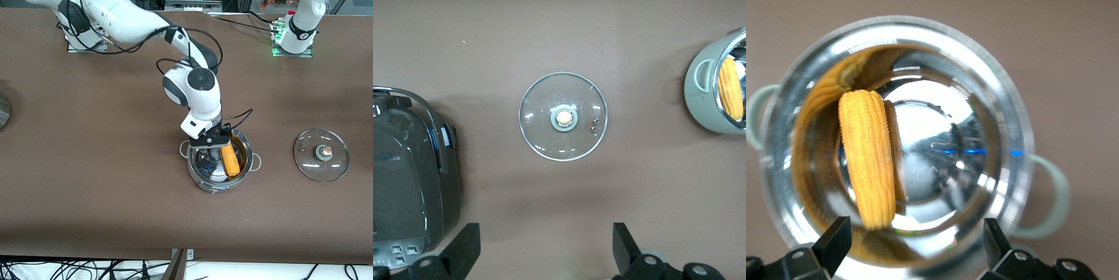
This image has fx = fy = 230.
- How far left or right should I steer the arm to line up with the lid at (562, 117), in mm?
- Right 13 mm
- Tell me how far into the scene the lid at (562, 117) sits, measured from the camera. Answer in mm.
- Approximately 571 mm
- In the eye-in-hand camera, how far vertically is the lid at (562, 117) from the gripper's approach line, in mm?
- Up 91 mm
